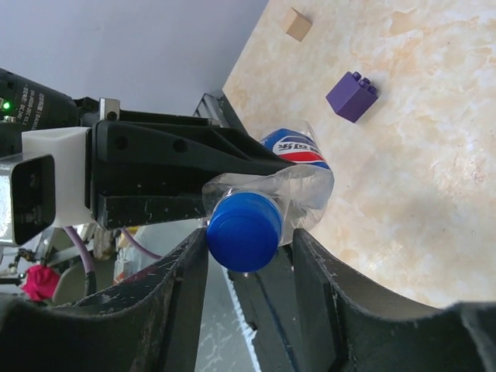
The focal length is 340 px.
The vertical direction in the picture that takes the bottle to the purple cube at (352,96) is up.
The sideways direction that takes the gripper away from the purple cube at (352,96) is left.
To reach the purple cube at (352,96), the bottle would have to move horizontally in the image, toward the right.
Along the camera's depth axis, the bottle relative to the purple cube at (352,96) is closer.
